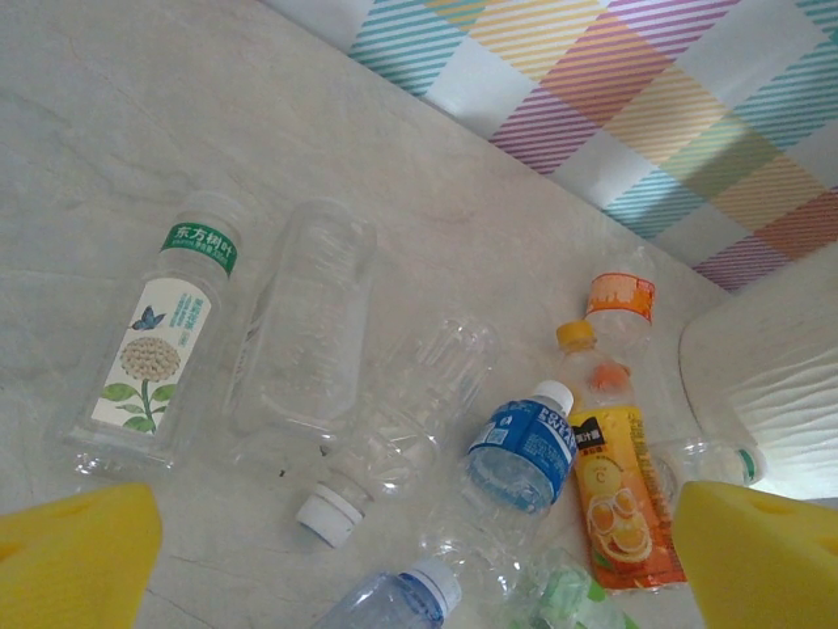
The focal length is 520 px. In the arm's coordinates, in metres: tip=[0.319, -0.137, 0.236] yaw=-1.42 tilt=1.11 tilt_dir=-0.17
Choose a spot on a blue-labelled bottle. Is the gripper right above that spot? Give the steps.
Blue-labelled bottle: pixel (414, 599)
Going straight down, the gripper lands at: (178, 590)
Error right in the image ≈ 0.108 m
Error up in the image ≈ -0.003 m
Image right, in the arm's axes = (cos(yaw), sin(yaw)) = (cos(-1.42), sin(-1.42)) = (0.150, -0.989)
Image up, in the arm's axes = (-sin(yaw), cos(yaw)) = (0.989, 0.150)
Move = error right · image right + error up · image up = 0.108 · (0.150, -0.989) + (-0.003) · (0.989, 0.150) = (0.013, -0.107) m
Target = tip + move = (0.319, -0.137) + (0.013, -0.107) = (0.332, -0.244) m
Distance to move = √(0.013² + (-0.107)²) = 0.108 m
Lined up (within 0.02 m)? 0.108 ≥ 0.02, so no
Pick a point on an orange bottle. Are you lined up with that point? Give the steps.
Orange bottle: pixel (623, 503)
Going straight down, the gripper lands at: (178, 590)
Error right in the image ≈ 0.273 m
Error up in the image ≈ 0.059 m
Image right, in the arm's axes = (cos(yaw), sin(yaw)) = (cos(-1.42), sin(-1.42)) = (0.150, -0.989)
Image up, in the arm's axes = (-sin(yaw), cos(yaw)) = (0.989, 0.150)
Move = error right · image right + error up · image up = 0.273 · (0.150, -0.989) + 0.059 · (0.989, 0.150) = (0.099, -0.261) m
Target = tip + move = (0.319, -0.137) + (0.099, -0.261) = (0.418, -0.398) m
Distance to move = √(0.099² + (-0.261)²) = 0.279 m
Lined up (within 0.02 m)? 0.279 ≥ 0.02, so no
